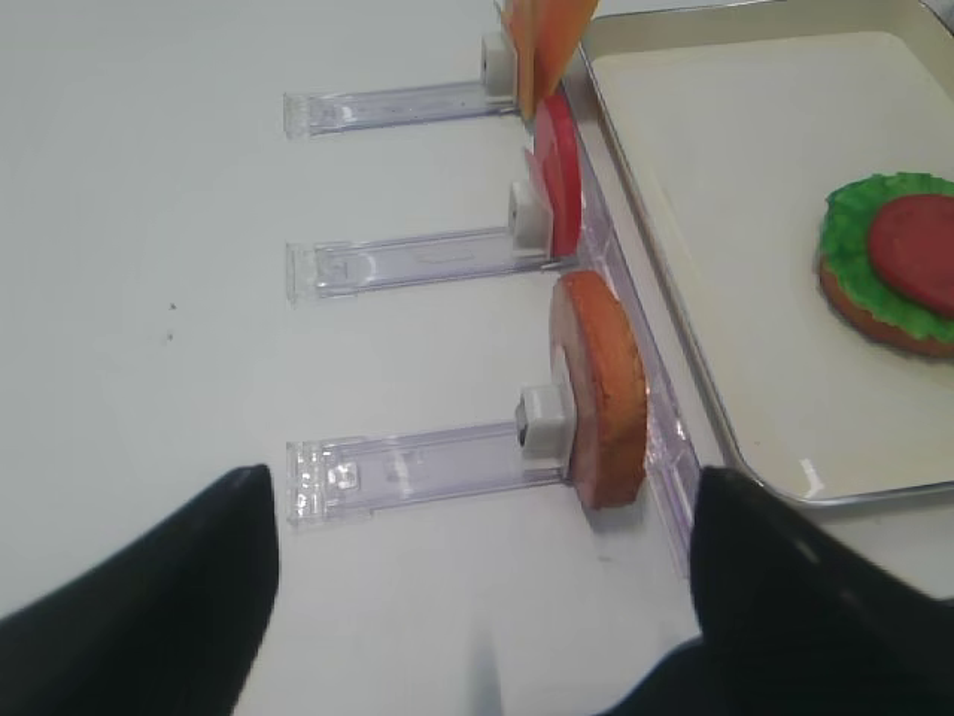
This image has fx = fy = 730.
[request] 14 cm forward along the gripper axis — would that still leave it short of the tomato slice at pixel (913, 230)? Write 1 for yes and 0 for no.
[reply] 1
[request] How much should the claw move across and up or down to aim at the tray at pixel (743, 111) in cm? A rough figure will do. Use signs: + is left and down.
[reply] (-15, -3)
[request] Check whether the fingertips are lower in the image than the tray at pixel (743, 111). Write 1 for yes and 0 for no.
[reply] 1
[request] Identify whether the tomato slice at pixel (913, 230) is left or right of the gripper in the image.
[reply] right
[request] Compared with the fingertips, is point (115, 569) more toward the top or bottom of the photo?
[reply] bottom
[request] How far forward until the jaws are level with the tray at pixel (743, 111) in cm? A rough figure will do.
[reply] 32
